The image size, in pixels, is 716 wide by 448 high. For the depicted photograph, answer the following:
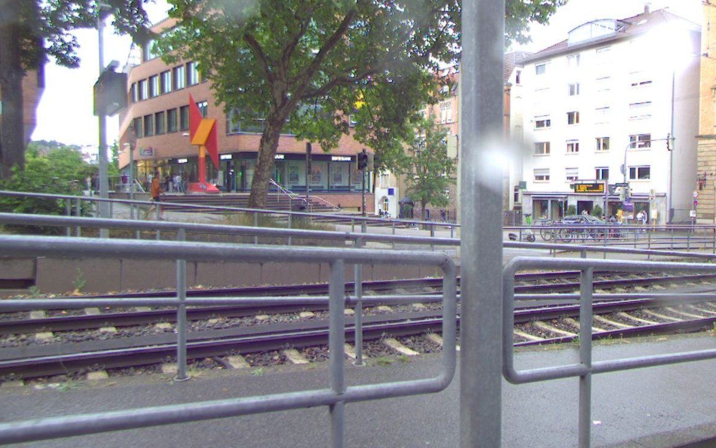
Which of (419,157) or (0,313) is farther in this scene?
(419,157)

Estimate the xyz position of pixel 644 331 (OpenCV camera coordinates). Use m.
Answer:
(3.80, 1.37, 7.73)

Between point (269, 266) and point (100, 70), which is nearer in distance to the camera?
point (100, 70)

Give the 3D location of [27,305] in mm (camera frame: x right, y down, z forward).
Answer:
(-4483, 1065, 8505)

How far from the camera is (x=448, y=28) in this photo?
205cm

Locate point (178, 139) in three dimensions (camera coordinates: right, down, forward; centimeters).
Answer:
(-1450, -664, 4954)

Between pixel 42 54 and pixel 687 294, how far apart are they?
17.7 metres

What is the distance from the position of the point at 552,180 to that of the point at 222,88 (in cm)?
4619

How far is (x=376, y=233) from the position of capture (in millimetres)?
4334

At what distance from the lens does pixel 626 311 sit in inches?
374

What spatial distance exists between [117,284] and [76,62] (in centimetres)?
1081

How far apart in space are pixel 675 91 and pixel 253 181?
4636 centimetres

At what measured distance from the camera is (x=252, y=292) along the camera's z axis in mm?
10019

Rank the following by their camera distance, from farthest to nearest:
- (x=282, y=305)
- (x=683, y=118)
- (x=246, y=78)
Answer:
(x=683, y=118)
(x=246, y=78)
(x=282, y=305)

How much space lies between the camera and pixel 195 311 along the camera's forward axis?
8.22 m

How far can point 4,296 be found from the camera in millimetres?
9100

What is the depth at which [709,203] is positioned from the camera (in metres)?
47.5

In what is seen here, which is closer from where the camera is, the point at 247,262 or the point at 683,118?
the point at 247,262

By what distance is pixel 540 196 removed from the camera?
67.2m

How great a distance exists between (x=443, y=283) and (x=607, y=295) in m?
3.14

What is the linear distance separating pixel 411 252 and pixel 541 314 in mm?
7519

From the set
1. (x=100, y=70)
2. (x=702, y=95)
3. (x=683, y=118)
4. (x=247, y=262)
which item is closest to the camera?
(x=100, y=70)

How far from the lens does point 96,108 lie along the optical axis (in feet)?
37.5
